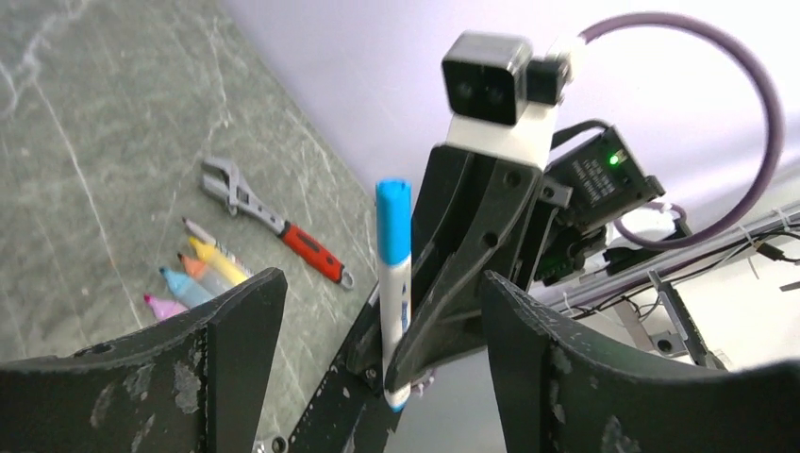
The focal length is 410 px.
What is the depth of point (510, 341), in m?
0.107
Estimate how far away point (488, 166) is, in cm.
21.7
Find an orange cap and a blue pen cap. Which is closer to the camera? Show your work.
Orange cap: pixel (192, 264), depth ~ 39.9 cm
Blue pen cap: pixel (392, 189), depth ~ 13.8 cm
Comparison: 13.8 < 39.9
Closer to the camera: blue pen cap
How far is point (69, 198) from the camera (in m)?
0.349
